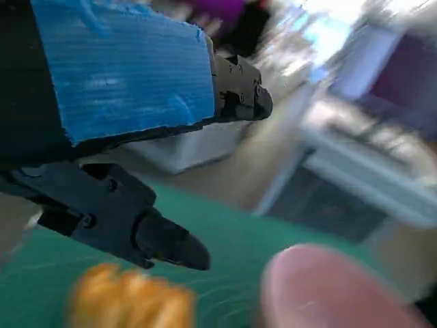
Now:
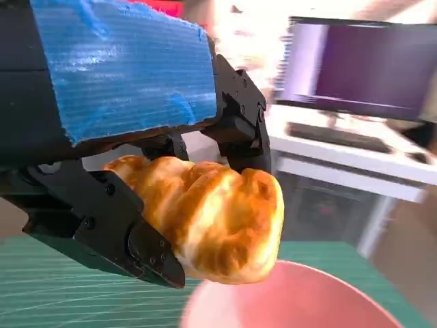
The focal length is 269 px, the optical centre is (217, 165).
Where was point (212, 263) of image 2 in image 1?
moved
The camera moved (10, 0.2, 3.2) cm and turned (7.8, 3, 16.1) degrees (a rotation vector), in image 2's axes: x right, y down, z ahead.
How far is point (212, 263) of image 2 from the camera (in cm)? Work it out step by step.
In image 1: it moved, so can't triangulate
Depth by eye ~ 10.3 cm
